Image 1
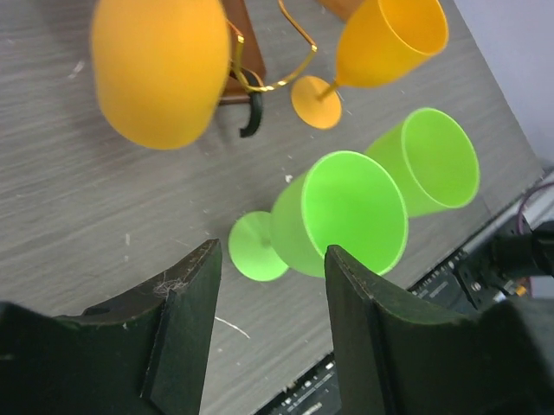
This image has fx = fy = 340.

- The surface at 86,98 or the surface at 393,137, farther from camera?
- the surface at 86,98
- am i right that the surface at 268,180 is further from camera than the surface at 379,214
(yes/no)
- yes
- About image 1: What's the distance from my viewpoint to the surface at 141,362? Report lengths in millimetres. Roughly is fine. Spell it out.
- sixty-one millimetres
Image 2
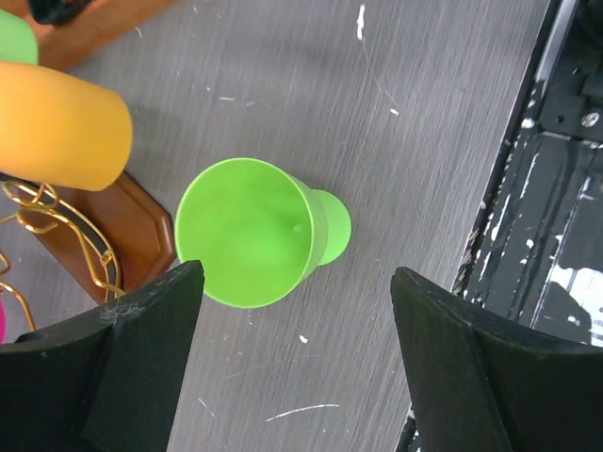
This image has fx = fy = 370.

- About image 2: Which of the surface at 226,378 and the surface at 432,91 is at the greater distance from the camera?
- the surface at 226,378
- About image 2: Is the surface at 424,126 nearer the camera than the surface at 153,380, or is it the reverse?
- the surface at 153,380
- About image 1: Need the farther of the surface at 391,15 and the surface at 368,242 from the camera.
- the surface at 391,15
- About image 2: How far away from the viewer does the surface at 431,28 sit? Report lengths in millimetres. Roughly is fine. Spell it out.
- three hundred twenty-eight millimetres
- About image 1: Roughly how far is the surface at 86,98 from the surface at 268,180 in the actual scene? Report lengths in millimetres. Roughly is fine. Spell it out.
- one hundred ninety-nine millimetres
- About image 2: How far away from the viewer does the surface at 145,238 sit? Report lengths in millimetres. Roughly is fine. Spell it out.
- three hundred ninety-three millimetres
